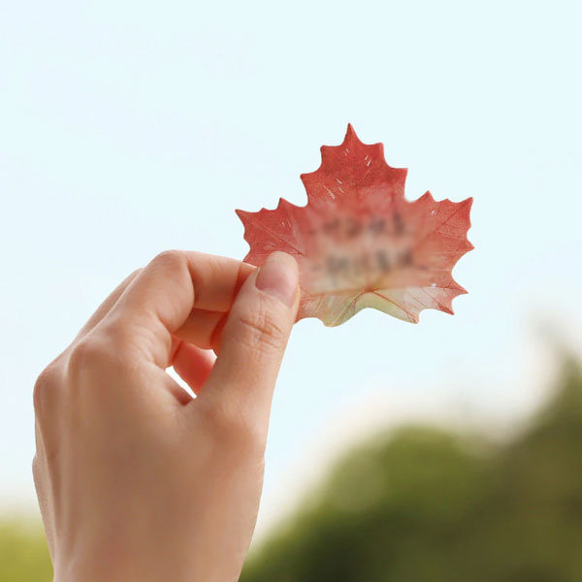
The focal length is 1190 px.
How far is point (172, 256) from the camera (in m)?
0.371
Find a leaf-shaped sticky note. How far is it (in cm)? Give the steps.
Location: (365, 238)
Opposite edges: (237, 210), (456, 261)
Span in pixels = sqrt((456 - 237)^2 + (261 - 210)^2) = 225 px
Real span: about 7.6 cm
Distance from the camera = focal length * real span / span in pixels = 1190 * 7.6 / 225 = 40.2 cm
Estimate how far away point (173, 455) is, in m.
0.320
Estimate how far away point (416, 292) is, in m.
0.405
